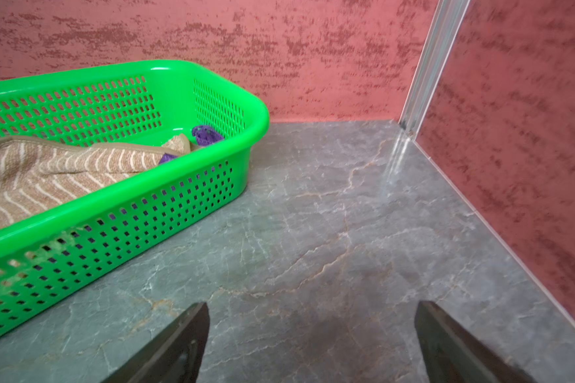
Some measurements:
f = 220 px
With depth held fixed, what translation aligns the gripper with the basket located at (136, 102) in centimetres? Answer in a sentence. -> Slide 26.2 centimetres to the left and 5.1 centimetres up.
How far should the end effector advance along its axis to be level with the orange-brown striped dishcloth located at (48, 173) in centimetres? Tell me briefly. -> Close to 17.9 centimetres.
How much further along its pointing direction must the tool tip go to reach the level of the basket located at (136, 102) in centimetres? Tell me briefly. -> 28.7 centimetres more.
